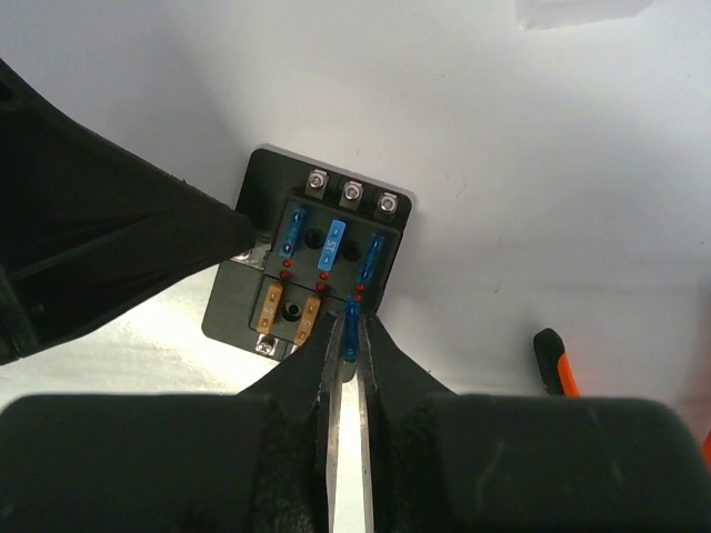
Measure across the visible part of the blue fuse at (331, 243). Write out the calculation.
True size ≈ 2.1 cm
Endpoints: (323, 270), (339, 221)
Size in pixels = √((339 - 323)² + (270 - 221)²) = 52 px
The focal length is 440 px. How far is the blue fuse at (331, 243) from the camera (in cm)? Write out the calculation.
Depth = focal length · true size / size in pixels = 440 · 2.1 / 52 = 17.8 cm
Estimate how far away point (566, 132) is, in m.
0.18
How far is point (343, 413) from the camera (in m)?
0.20
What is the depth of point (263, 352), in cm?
18.9
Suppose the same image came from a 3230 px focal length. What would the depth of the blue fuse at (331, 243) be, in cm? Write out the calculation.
Depth = focal length · true size / size in pixels = 3230 · 2.1 / 52 = 130.4 cm
